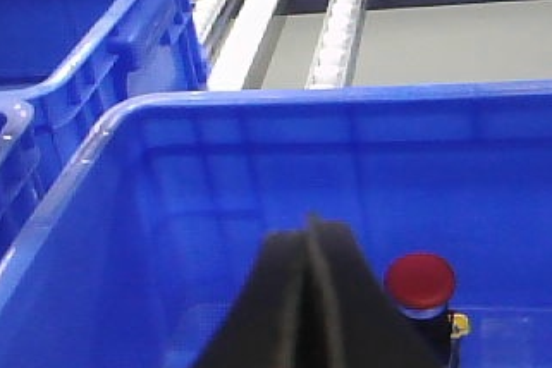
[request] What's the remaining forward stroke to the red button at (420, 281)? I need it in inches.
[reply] ~11.6 in
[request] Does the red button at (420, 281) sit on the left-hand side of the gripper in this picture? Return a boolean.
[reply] false
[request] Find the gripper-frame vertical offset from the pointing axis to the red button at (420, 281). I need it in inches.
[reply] down: 8.1 in
